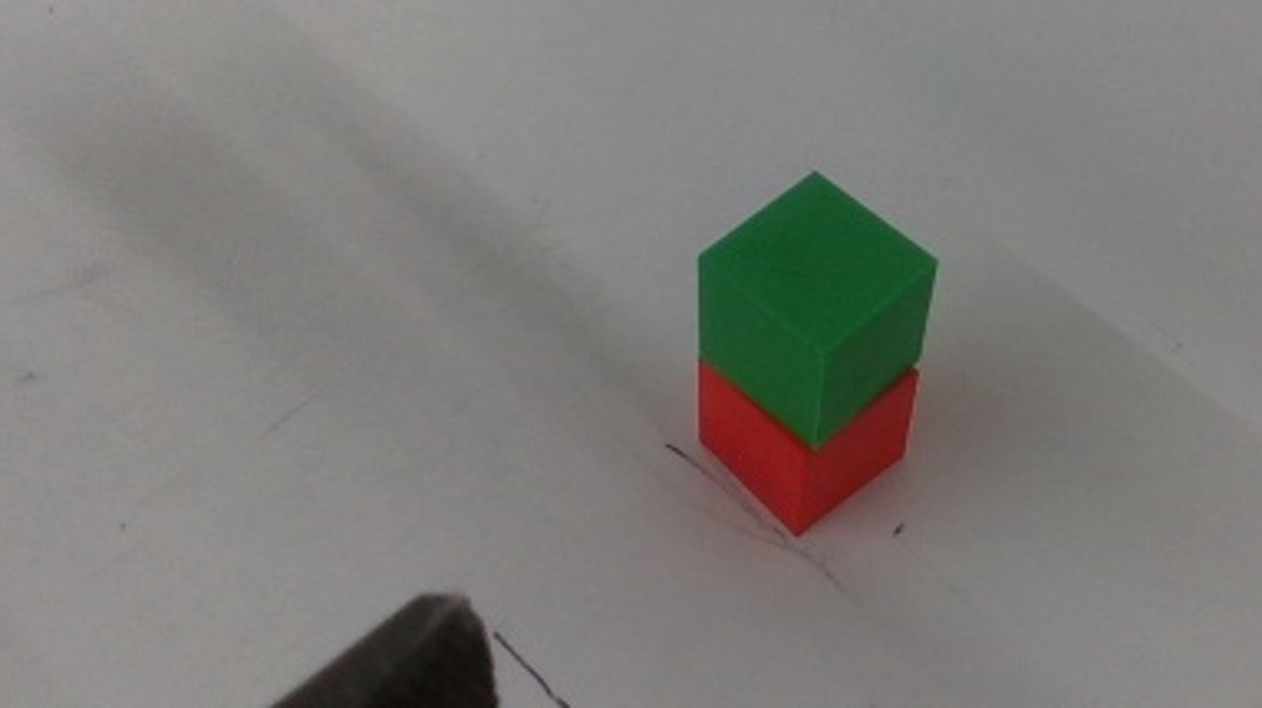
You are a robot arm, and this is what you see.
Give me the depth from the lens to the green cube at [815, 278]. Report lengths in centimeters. About 42.5 centimeters.
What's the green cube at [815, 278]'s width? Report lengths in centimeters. About 6.7 centimeters.
